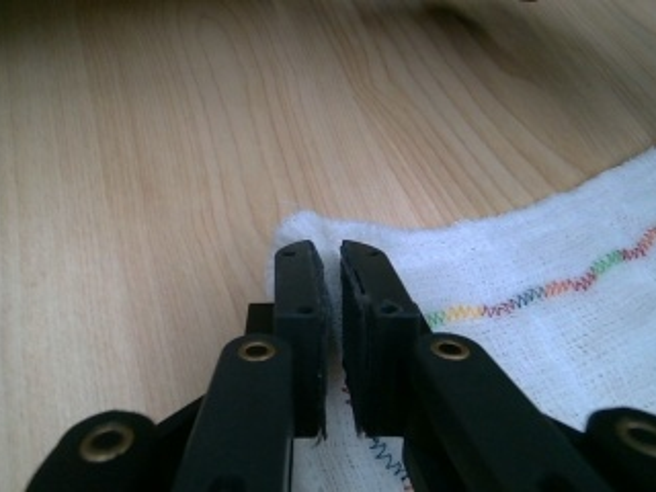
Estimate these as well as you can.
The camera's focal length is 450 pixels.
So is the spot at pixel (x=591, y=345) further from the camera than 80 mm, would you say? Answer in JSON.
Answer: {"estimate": true}
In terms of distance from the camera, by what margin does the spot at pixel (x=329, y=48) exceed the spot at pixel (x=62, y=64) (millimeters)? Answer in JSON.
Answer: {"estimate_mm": 34}
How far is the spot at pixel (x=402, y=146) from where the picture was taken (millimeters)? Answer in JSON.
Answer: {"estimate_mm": 161}
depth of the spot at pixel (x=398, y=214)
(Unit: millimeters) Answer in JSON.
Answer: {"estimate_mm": 147}
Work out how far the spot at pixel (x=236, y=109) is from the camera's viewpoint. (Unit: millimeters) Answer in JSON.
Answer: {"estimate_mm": 152}
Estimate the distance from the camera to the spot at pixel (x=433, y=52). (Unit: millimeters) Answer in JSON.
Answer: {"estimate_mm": 191}
